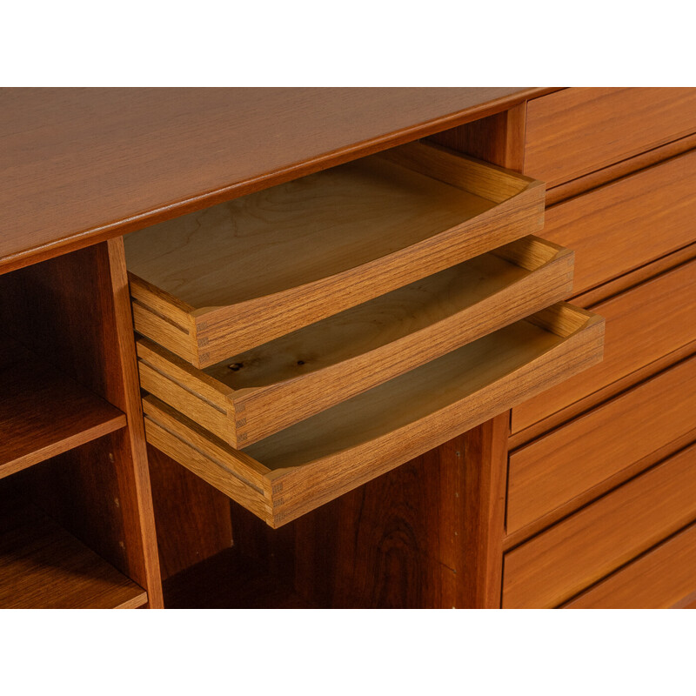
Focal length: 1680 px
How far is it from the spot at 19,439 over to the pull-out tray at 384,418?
0.45m
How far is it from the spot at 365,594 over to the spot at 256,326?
0.83m
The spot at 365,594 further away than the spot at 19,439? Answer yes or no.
yes
